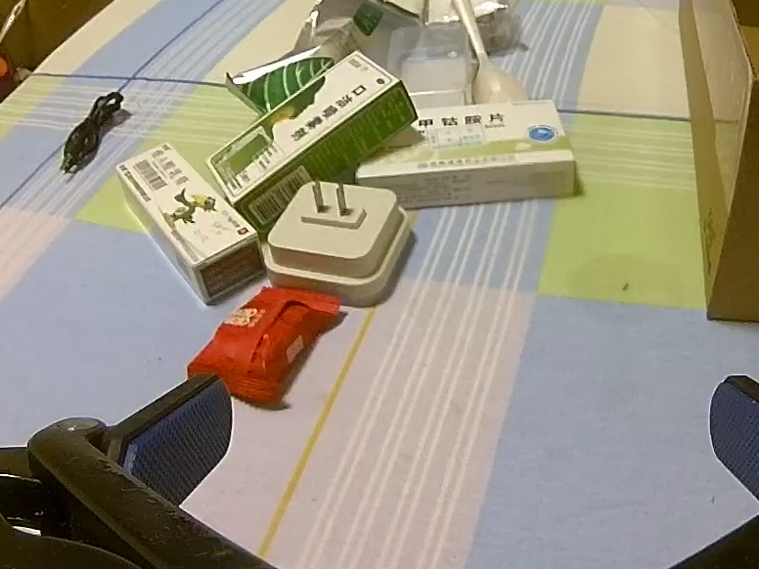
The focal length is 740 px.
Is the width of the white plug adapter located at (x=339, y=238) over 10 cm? No
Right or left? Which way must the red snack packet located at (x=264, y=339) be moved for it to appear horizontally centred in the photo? right
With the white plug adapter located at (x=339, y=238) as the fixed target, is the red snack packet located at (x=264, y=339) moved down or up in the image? up
